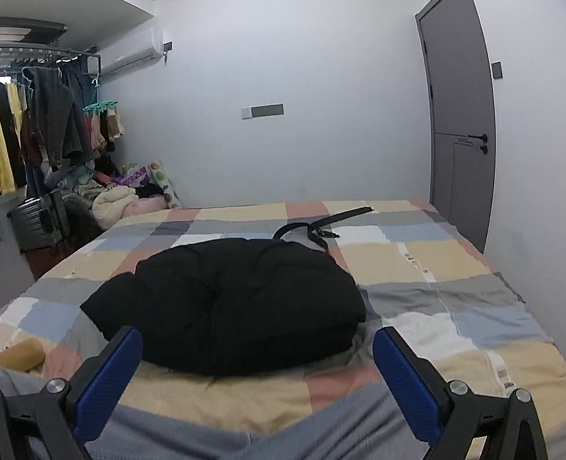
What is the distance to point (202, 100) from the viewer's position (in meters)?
2.082

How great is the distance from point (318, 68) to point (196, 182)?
4.736 feet

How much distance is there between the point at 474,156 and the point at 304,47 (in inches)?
58.80

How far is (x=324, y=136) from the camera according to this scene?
2.115 metres

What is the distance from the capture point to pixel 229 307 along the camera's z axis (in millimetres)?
442

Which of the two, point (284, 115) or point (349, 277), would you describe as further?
point (284, 115)

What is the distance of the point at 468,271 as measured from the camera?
0.672 m

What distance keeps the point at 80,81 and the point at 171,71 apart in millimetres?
814

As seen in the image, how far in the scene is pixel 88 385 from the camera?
0.196 feet

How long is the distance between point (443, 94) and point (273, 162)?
4.939 feet

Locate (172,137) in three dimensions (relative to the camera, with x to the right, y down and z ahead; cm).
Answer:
(-96.3, -84.5, 220.8)

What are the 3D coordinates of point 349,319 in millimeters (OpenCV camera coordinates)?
(111, 146, 428)

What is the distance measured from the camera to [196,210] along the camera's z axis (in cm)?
142.1

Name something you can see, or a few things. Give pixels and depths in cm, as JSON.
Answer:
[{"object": "black belt", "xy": [318, 227], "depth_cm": 103.3}, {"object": "black padded garment", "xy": [237, 298], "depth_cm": 45.7}, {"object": "checked bedspread", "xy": [459, 267], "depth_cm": 69.8}]

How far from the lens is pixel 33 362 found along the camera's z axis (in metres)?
0.383

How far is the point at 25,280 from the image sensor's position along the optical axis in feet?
5.483

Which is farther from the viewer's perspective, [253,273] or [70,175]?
[70,175]
